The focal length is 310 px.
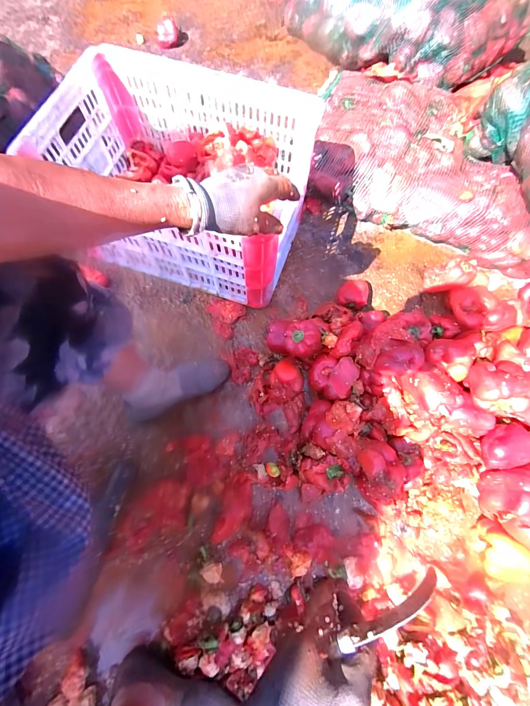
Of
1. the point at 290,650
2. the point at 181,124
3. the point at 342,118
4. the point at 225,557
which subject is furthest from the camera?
the point at 342,118

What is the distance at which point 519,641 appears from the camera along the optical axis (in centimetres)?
58.3

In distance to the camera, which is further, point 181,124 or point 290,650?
point 181,124

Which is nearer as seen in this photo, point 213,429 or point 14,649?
point 14,649

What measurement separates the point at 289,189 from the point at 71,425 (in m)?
0.669

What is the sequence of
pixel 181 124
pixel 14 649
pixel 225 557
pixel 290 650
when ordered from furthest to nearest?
pixel 181 124 → pixel 225 557 → pixel 14 649 → pixel 290 650

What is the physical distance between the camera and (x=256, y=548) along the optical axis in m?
0.628

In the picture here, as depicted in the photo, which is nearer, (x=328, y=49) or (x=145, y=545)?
(x=145, y=545)

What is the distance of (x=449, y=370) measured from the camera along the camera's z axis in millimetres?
639

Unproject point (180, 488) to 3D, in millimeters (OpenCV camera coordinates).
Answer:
(-184, 295, 668)

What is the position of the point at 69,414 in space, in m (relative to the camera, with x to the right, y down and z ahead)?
(-0.444, 0.140, 0.700)

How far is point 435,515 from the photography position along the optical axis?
2.178 feet

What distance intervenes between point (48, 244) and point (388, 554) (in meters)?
0.786

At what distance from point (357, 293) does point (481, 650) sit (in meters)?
0.738

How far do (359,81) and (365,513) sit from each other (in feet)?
3.951

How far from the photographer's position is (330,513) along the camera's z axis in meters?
0.666

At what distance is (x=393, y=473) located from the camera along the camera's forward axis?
0.579 meters

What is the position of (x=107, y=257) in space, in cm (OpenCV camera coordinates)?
(-41.5, -25.1, 81.2)

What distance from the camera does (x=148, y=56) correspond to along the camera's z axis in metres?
0.674

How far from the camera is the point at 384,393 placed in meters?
0.627

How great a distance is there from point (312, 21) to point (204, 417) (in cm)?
134.3

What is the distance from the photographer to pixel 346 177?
826mm

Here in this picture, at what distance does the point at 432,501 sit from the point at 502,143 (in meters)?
0.881
